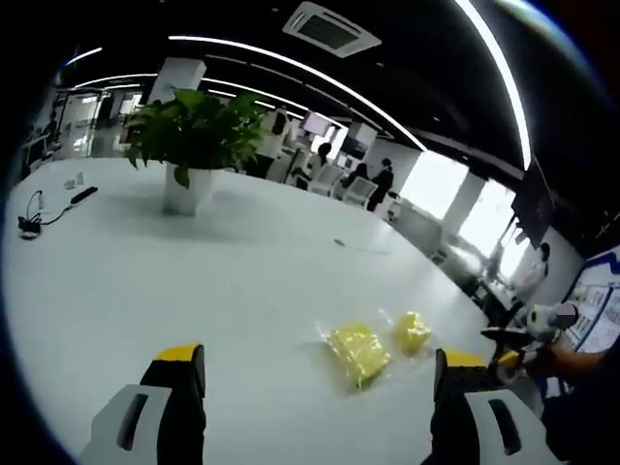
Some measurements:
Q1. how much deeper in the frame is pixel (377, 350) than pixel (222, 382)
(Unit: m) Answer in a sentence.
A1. The offset in depth of pixel (377, 350) relative to pixel (222, 382) is 0.09 m.

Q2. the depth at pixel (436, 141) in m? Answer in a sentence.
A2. The camera is separated from pixel (436, 141) by 4.07 m.

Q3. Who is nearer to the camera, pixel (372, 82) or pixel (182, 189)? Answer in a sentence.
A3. Looking at pixel (372, 82) and pixel (182, 189), the camera sits closer to pixel (182, 189).

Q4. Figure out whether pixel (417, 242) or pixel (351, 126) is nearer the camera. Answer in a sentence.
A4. Looking at pixel (351, 126) and pixel (417, 242), the camera sits closer to pixel (417, 242).

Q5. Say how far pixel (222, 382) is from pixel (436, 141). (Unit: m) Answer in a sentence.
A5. The estimated distance from pixel (436, 141) to pixel (222, 382) is 5.80 m.

